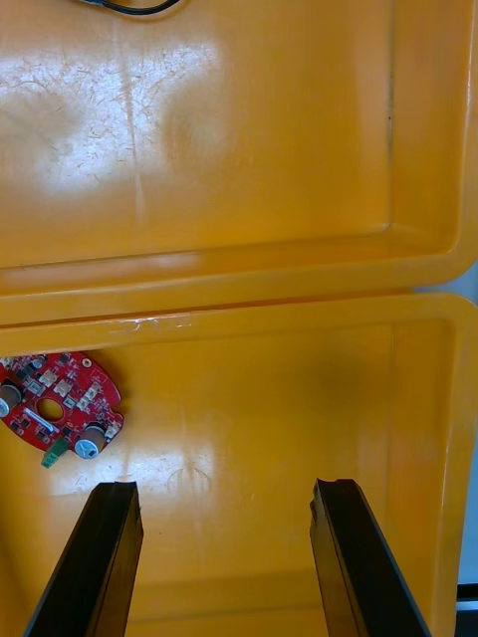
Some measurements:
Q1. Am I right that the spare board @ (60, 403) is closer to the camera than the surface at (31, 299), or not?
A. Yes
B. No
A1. B

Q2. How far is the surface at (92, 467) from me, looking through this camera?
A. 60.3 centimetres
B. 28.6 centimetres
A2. B

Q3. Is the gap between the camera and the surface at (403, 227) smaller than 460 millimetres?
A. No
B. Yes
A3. B

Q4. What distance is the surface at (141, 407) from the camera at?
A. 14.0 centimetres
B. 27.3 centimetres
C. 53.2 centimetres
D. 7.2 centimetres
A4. B

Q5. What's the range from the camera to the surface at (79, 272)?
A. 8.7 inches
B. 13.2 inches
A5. A

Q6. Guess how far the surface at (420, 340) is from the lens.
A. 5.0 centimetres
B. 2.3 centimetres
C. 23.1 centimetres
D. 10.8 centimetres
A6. C

